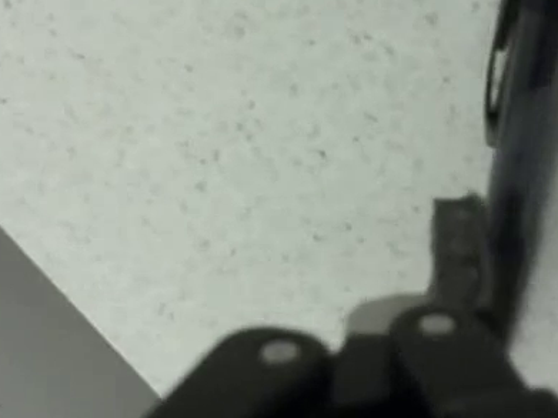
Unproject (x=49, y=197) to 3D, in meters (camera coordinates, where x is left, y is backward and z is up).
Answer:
(0.060, -0.290, 0.004)

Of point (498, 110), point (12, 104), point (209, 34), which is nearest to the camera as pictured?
point (498, 110)

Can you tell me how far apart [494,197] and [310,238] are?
0.174ft

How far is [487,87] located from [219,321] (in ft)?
0.38

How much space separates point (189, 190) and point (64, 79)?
0.131ft

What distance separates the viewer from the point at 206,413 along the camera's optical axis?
11.1cm

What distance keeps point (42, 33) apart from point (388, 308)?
0.349 feet

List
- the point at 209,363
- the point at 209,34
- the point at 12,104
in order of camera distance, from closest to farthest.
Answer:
the point at 209,363 < the point at 209,34 < the point at 12,104

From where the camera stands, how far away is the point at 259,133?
0.24 meters

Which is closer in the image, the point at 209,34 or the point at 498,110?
the point at 498,110

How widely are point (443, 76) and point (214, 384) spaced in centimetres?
11.5

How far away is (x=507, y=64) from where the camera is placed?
0.20 m

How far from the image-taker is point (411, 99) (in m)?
0.22

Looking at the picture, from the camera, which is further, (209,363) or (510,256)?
(510,256)

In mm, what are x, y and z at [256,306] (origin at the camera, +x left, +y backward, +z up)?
(5, -284, -26)

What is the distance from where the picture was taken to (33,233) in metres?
0.30

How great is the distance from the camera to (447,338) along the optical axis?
0.399 feet

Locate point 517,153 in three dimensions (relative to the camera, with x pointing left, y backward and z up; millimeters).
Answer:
(-50, -215, 12)

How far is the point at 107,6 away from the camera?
24.0cm

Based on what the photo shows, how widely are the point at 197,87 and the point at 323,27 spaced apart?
0.128ft

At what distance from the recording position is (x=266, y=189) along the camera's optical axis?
0.838 feet

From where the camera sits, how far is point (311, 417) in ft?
0.38

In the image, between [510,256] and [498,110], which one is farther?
[510,256]
